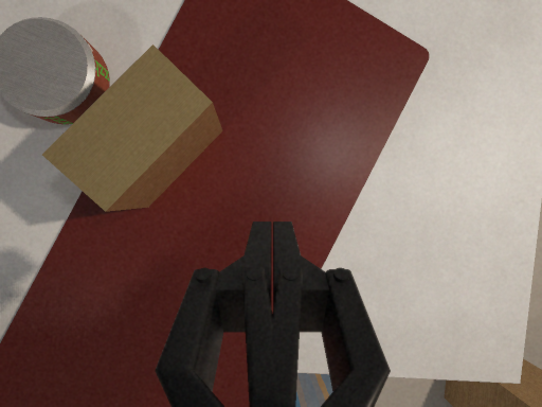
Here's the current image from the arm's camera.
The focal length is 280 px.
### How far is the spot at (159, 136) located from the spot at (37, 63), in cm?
14.6

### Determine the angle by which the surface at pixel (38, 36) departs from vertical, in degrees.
90

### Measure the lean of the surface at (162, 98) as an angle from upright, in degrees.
90

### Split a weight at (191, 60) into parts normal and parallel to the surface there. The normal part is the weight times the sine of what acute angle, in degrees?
90

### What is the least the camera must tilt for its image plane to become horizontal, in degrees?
5

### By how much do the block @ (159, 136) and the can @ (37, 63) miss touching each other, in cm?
4.1

